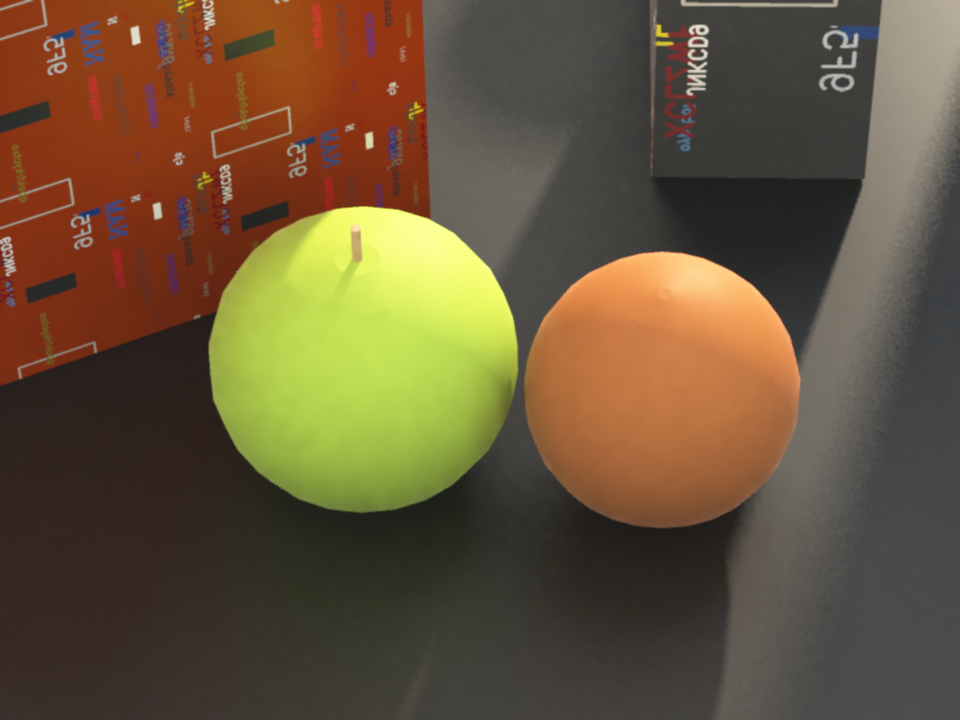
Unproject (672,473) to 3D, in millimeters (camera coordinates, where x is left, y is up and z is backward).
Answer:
(-45, -27, -751)

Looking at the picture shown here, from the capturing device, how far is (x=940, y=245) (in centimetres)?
85.8

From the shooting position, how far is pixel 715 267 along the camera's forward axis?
2.524 ft

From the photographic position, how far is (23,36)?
2.468 feet

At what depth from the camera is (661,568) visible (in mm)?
784

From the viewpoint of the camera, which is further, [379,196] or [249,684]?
[379,196]

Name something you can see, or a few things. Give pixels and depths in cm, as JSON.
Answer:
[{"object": "ball", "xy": [662, 390], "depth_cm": 74.5}]

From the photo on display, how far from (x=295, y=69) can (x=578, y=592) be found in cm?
14.7

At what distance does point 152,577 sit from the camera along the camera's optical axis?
784 millimetres

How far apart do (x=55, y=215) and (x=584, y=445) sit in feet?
0.482

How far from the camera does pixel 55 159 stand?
2.569 ft

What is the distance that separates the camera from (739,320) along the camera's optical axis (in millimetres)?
755

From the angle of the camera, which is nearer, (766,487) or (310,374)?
(310,374)

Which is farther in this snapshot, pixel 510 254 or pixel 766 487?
pixel 510 254

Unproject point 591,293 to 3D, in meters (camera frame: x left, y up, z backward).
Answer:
(-0.026, 0.016, -0.762)

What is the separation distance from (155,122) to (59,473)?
3.64 inches

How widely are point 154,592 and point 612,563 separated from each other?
112 mm

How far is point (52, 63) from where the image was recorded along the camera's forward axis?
0.762 metres
